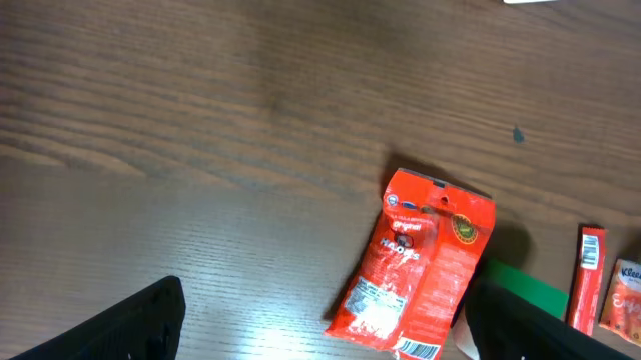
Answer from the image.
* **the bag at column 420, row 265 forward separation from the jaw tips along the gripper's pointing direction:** 5.4 inches
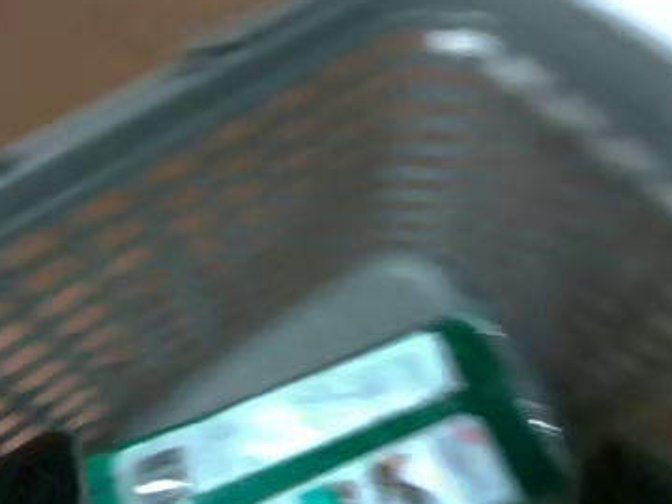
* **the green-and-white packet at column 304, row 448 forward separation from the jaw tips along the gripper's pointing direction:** 9.4 inches
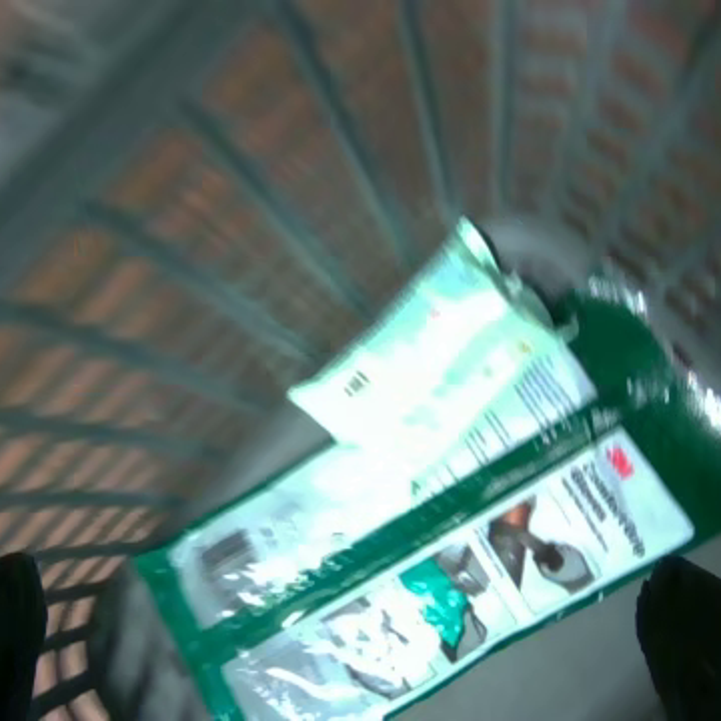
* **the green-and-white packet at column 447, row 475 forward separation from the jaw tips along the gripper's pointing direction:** 7.9 inches
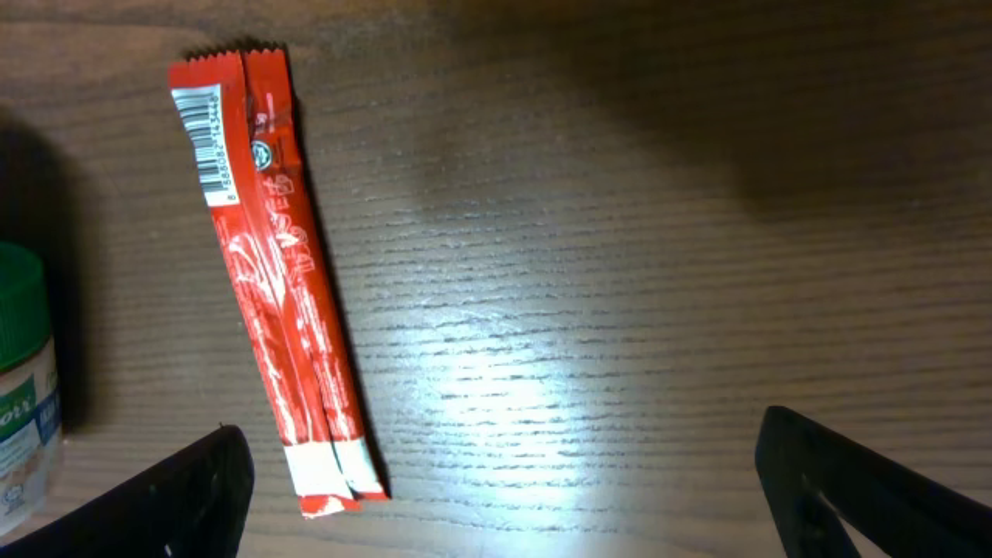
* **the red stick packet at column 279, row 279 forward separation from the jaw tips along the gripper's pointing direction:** 2.5 inches
